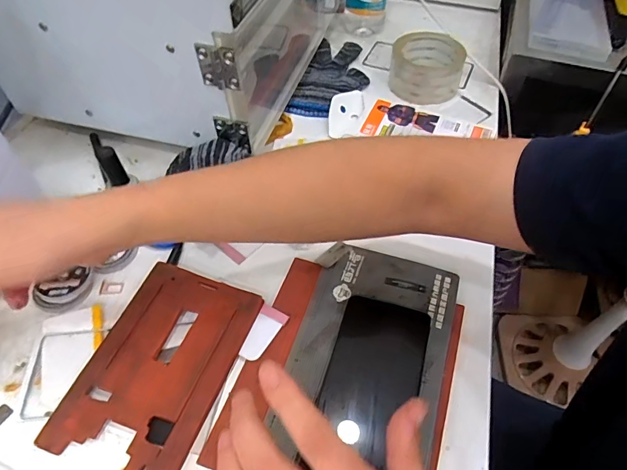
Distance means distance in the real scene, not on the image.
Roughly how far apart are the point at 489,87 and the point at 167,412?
1.897 ft

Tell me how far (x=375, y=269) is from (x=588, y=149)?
0.207 m

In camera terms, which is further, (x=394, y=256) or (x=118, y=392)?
(x=394, y=256)

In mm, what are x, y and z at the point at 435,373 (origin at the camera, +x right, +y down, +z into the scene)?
(103, 116, 346)

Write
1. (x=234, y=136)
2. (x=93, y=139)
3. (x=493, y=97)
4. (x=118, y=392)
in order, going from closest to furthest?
(x=118, y=392)
(x=234, y=136)
(x=93, y=139)
(x=493, y=97)

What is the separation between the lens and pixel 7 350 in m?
0.380

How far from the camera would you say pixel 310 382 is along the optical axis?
1.114 ft

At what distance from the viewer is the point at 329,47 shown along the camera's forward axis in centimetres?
66.5

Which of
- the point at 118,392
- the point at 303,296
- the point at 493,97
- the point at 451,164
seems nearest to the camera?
the point at 451,164

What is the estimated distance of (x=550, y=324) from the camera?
3.663 feet

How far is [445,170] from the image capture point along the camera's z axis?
27.9 centimetres

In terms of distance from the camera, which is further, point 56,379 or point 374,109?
point 374,109

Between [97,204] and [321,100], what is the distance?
14.43 inches

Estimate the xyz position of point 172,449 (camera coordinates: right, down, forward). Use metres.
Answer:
(-0.103, 0.159, 0.317)

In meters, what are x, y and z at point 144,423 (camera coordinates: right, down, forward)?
(-0.129, 0.145, 0.332)

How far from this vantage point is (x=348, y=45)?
669 mm

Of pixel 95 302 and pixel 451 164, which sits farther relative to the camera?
pixel 95 302

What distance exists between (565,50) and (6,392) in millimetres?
724

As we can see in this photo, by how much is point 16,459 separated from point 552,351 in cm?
110.0

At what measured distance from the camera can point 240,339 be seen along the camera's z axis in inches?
14.50

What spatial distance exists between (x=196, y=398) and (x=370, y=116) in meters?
0.391

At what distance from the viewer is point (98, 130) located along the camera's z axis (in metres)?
0.525

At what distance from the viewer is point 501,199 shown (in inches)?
10.92
